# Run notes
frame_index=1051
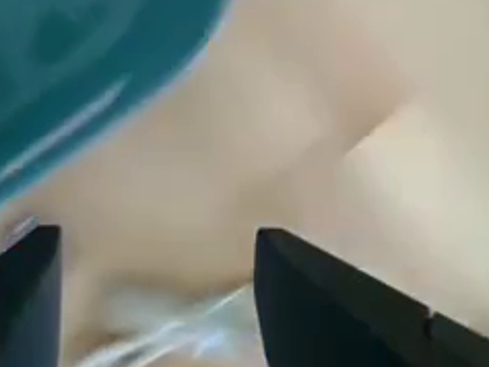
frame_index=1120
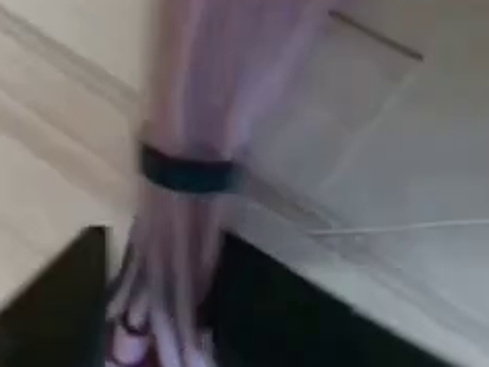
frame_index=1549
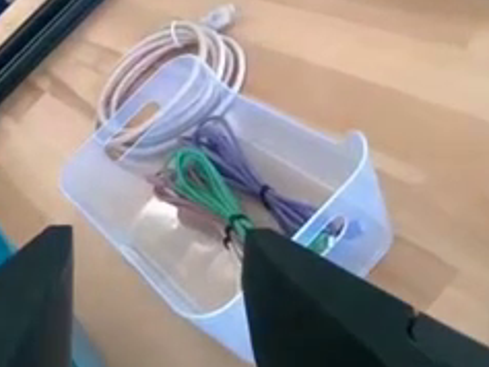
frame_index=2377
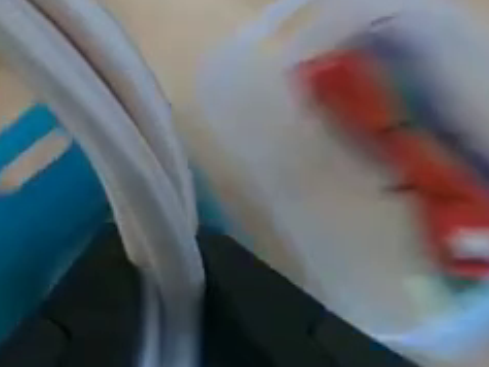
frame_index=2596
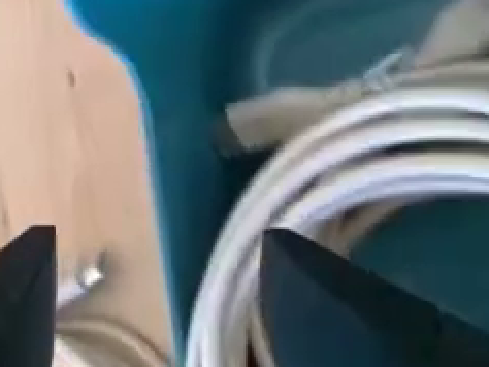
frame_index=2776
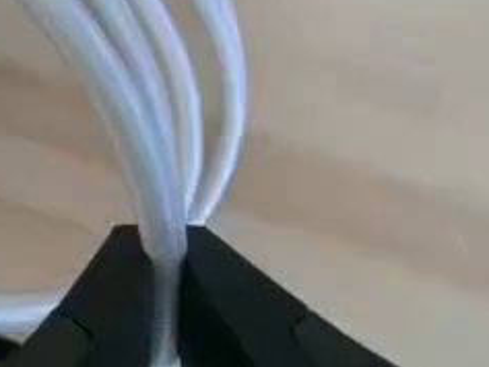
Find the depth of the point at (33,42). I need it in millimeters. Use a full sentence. The camera sees the point at (33,42) at a depth of 209 millimetres.
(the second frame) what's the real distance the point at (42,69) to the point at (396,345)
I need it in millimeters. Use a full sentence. The real-world distance between the point at (42,69) and the point at (396,345) is approximately 63 millimetres.
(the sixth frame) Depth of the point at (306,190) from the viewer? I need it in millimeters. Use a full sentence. The point at (306,190) has a depth from the camera of 215 millimetres.
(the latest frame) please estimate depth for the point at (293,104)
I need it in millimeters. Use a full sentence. The point at (293,104) appears at a camera distance of 211 millimetres.
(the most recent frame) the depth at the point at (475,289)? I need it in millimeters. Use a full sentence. The camera is separated from the point at (475,289) by 218 millimetres.
